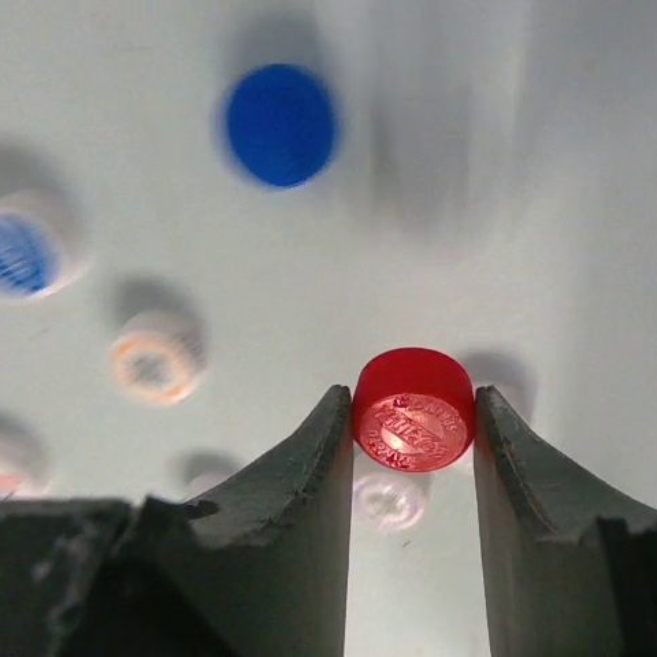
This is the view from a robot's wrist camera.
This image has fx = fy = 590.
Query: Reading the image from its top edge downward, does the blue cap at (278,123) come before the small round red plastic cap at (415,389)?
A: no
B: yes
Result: B
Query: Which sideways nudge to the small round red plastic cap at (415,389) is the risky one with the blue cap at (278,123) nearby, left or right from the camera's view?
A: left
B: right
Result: A
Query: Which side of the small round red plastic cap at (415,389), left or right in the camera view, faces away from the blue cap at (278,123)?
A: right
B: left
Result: A
